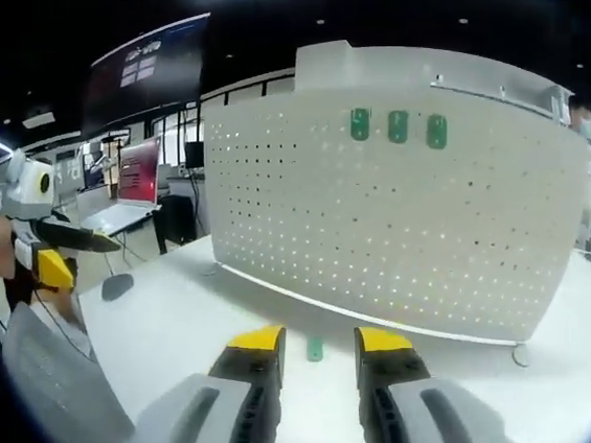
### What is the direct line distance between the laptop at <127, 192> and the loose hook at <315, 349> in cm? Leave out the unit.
88.0

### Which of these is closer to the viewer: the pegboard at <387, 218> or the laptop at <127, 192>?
pegboard

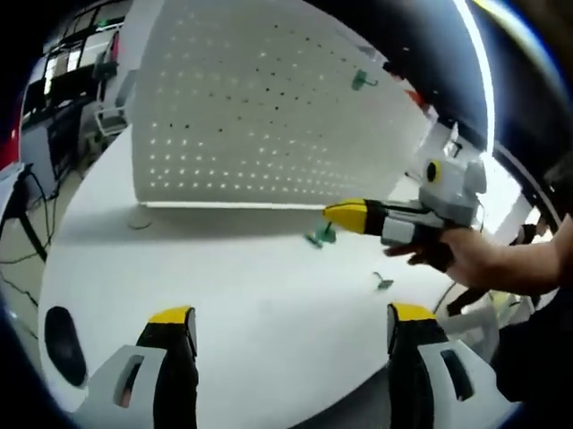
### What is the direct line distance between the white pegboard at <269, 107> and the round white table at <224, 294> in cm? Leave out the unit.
28.0

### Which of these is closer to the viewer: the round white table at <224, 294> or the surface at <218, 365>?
surface at <218, 365>

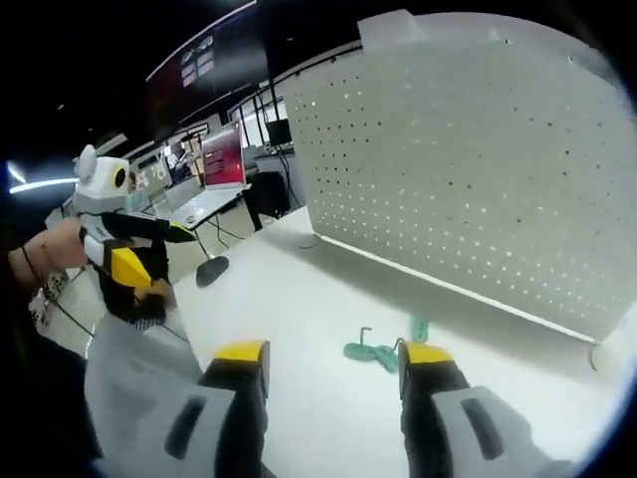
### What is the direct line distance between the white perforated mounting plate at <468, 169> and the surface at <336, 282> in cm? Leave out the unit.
28.6

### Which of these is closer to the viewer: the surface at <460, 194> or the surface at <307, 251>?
surface at <460, 194>

